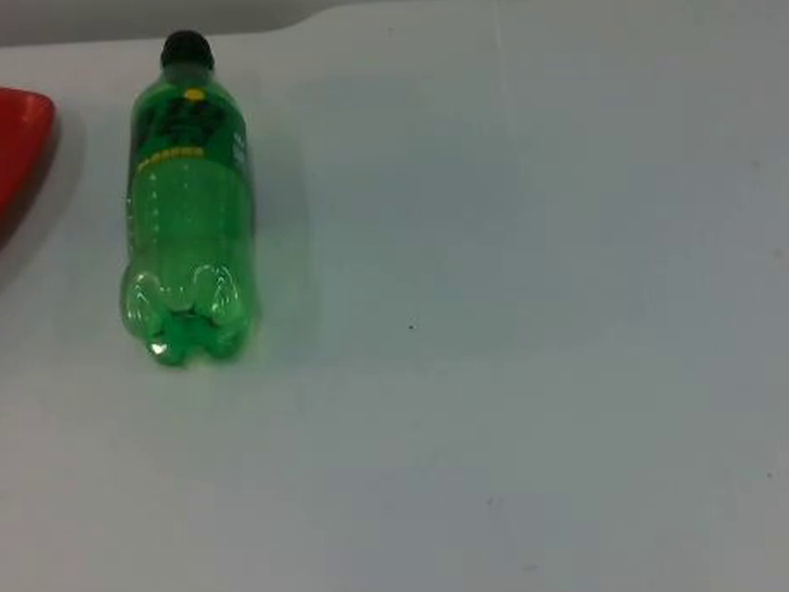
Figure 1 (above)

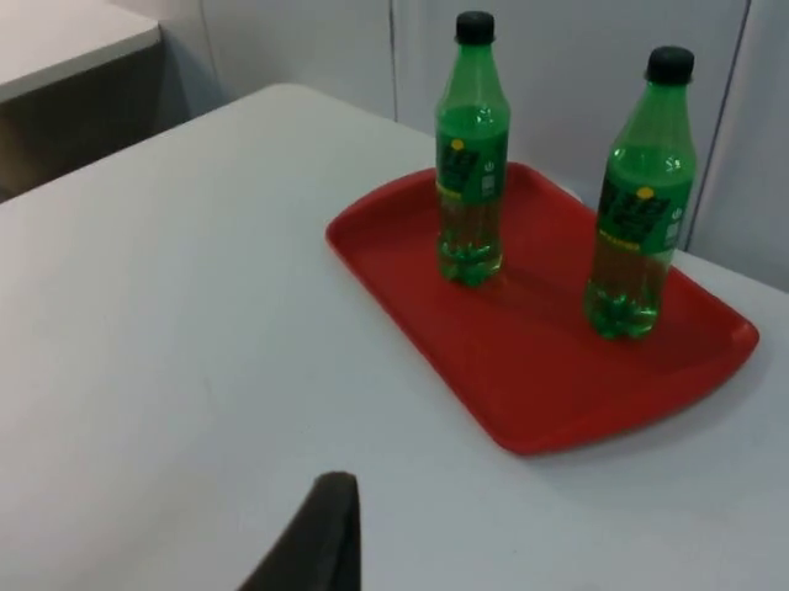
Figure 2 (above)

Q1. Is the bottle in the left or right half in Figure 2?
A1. Right

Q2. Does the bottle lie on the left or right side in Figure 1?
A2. Left

